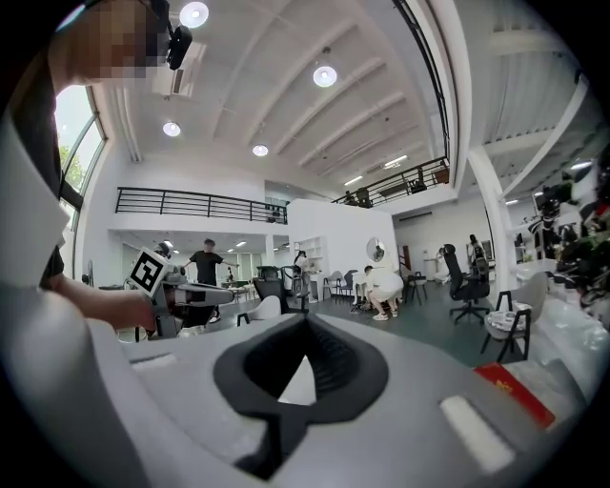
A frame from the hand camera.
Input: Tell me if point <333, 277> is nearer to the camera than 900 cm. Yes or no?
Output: Yes
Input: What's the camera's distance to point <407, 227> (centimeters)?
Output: 460.6 cm
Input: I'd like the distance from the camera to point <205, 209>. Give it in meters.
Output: 4.466 m
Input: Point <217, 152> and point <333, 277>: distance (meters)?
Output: 6.554 m
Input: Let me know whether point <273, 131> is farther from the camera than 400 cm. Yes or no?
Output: Yes
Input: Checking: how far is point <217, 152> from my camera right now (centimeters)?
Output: 488.0 cm
